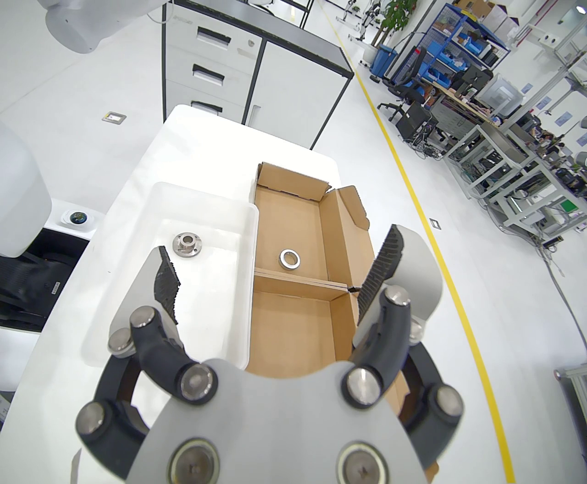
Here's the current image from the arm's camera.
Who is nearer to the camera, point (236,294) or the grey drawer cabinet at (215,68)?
Point (236,294) is in front.
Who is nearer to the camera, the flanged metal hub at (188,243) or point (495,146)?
The flanged metal hub at (188,243) is in front.
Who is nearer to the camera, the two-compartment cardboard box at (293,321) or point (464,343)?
The two-compartment cardboard box at (293,321) is in front.
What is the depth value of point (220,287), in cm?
Close to 43.1 cm.
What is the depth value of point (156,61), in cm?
213.5 cm, roughly.
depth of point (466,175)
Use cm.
338.6 cm or so.
